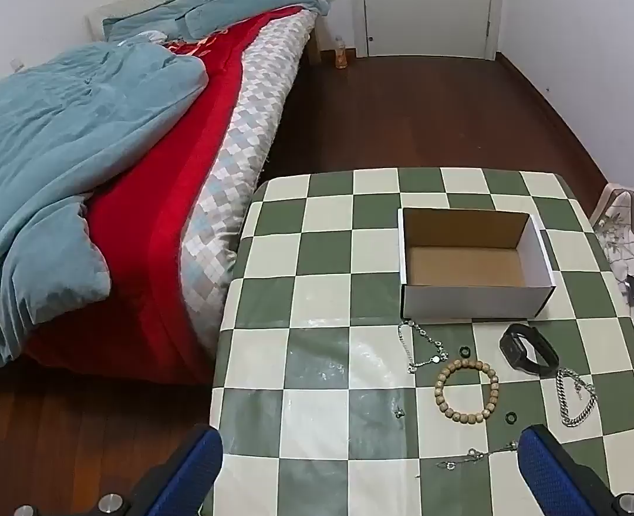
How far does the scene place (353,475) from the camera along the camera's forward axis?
321 millimetres

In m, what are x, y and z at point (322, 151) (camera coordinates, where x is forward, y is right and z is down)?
(1.477, 0.014, -0.451)

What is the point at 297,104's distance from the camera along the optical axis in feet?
5.945

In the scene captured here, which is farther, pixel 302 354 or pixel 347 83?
pixel 347 83

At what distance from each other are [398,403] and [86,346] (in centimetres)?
66.4

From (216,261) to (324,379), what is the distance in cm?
26.3

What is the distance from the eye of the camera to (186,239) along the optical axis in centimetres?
55.1

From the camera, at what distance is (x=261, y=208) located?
601 mm

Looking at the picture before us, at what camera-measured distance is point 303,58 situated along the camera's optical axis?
7.326ft

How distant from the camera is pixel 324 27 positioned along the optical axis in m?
2.021

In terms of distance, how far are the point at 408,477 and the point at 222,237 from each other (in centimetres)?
45.4

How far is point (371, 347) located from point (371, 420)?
0.090m

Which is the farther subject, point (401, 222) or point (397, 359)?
point (401, 222)

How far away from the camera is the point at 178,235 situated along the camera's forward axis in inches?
21.30

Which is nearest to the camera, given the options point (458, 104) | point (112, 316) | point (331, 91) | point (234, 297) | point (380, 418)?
point (380, 418)

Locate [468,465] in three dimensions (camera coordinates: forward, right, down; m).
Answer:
(0.303, 0.155, 0.212)

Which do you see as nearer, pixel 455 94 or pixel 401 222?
pixel 401 222

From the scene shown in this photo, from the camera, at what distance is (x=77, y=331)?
615 millimetres

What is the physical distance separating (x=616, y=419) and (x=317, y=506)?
371mm

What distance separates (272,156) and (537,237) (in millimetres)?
1284

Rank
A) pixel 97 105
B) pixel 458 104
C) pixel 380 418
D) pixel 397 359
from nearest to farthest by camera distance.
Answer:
pixel 380 418, pixel 397 359, pixel 97 105, pixel 458 104

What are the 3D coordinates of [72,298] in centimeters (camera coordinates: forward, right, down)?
(47.8, -39.4, 4.3)

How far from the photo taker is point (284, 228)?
56.2 centimetres
